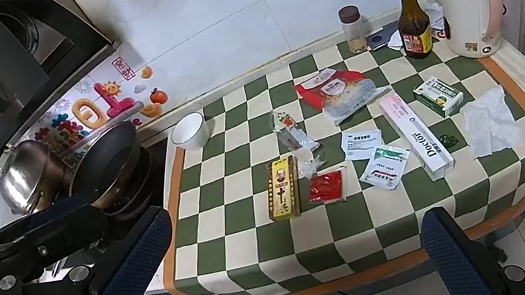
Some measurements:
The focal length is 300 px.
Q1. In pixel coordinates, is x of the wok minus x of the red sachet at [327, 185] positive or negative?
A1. negative

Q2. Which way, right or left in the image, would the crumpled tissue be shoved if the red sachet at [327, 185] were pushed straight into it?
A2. right

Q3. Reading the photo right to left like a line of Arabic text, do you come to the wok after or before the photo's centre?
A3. after

